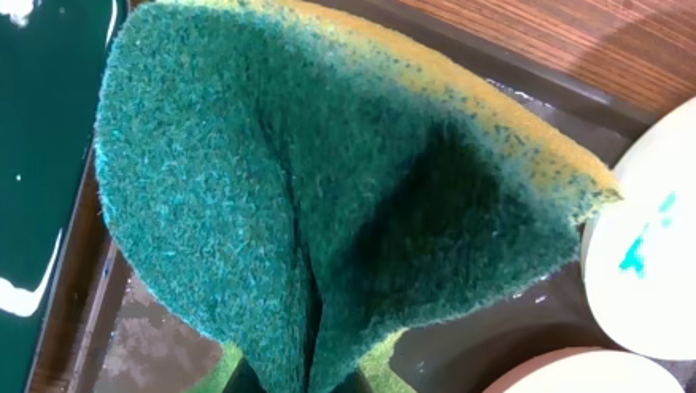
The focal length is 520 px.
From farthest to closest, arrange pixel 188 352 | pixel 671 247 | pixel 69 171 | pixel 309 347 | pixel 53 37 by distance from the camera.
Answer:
pixel 671 247, pixel 188 352, pixel 69 171, pixel 53 37, pixel 309 347

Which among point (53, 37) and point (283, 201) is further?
point (53, 37)

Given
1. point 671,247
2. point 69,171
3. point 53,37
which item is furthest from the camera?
point 671,247

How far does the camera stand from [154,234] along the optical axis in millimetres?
76

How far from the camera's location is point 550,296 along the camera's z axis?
327 mm

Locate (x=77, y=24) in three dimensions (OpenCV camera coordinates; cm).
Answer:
(-11.9, -7.6, 21.5)

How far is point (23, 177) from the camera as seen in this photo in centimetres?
23.0

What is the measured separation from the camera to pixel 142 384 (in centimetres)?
28.2

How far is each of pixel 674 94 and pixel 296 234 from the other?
0.30 metres

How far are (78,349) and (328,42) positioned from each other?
250 mm

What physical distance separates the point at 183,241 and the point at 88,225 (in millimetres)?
200

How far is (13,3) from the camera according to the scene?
20.6 centimetres

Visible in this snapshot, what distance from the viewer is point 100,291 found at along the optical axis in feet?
0.82

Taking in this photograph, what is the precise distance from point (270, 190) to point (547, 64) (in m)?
0.24

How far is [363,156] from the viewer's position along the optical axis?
7.6cm

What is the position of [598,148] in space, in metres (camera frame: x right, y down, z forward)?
(0.139, -0.027, 0.300)

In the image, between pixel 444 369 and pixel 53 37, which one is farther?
pixel 444 369

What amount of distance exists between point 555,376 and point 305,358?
0.30 metres

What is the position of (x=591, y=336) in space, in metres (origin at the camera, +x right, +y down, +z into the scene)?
(0.155, 0.089, 0.346)

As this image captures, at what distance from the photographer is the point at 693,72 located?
0.990 ft

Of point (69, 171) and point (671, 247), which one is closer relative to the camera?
point (69, 171)

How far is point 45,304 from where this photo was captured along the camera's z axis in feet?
0.83

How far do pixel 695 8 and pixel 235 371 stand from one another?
31.6 cm
